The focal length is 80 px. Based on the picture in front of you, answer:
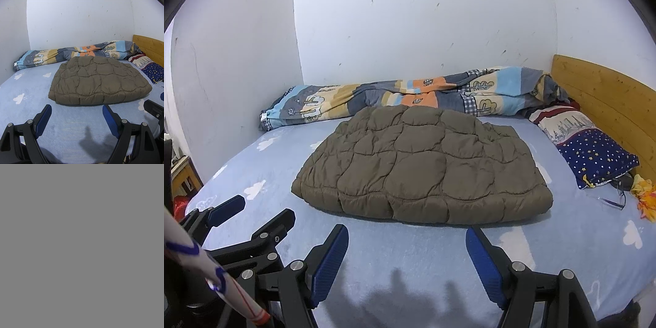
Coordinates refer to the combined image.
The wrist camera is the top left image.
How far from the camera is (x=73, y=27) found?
99.5cm

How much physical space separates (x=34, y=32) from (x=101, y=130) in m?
1.540

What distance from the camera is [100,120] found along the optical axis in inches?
10.24

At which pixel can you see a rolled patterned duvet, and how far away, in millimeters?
[72,53], 792 millimeters

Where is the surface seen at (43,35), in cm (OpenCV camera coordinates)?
(-62.3, -78.7, 101.2)

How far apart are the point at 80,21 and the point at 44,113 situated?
1305mm

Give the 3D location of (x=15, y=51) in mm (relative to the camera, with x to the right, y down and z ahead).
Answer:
(-901, -428, 704)

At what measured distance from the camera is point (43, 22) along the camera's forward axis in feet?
2.859

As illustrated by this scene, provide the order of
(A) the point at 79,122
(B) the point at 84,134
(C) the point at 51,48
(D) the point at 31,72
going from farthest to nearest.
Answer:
(C) the point at 51,48 → (D) the point at 31,72 → (A) the point at 79,122 → (B) the point at 84,134

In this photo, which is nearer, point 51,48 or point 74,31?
point 74,31

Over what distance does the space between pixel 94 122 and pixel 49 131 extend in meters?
0.169

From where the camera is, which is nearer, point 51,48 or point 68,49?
point 68,49

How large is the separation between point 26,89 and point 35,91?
0.093 meters

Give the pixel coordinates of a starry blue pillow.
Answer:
[156, 72]

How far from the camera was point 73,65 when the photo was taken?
42.9 centimetres

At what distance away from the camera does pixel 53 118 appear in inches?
10.47

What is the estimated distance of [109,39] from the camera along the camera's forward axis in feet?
3.679

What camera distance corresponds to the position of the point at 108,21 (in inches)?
36.63

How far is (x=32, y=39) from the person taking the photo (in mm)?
1010

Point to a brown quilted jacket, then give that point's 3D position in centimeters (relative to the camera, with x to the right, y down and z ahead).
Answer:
(98, 80), at (6.8, -0.5, 32.1)
